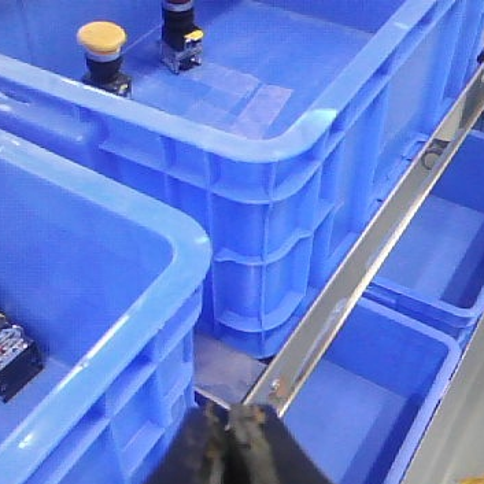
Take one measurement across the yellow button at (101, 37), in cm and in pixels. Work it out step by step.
Real size: about 3.7 cm
Endpoints: (77, 37), (125, 37)
Size in pixels = 125 - 77 = 48 px
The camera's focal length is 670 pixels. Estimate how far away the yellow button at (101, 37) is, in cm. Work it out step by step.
Depth = focal length * real size / size in pixels = 670 * 3.7 / 48 = 51.6 cm
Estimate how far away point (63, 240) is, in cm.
31.9
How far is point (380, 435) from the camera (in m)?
0.93
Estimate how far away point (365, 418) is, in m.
0.95
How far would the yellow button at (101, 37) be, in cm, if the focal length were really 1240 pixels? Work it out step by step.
Depth = focal length * real size / size in pixels = 1240 * 3.7 / 48 = 95.6 cm
